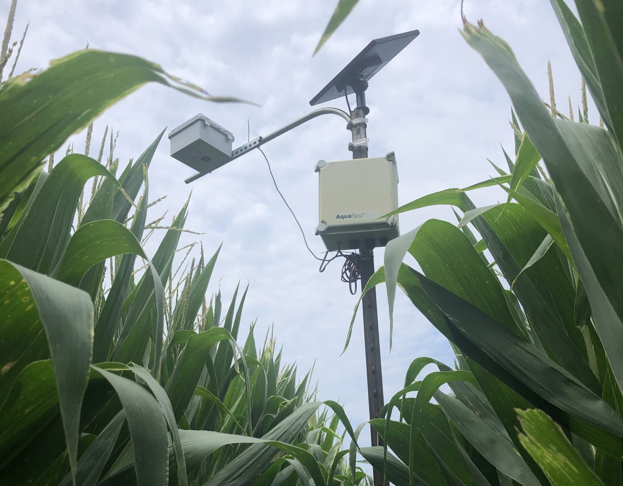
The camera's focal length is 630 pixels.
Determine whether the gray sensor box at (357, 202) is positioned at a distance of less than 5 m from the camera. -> Yep
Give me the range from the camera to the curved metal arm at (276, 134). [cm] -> Approximately 261.6 cm.
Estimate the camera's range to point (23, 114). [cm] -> 84.4 cm from the camera.
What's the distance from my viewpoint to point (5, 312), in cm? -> Looks like 89.5 cm.
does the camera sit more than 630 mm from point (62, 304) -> Yep
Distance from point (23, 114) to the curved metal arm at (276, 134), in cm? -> Looks like 181.0 cm.
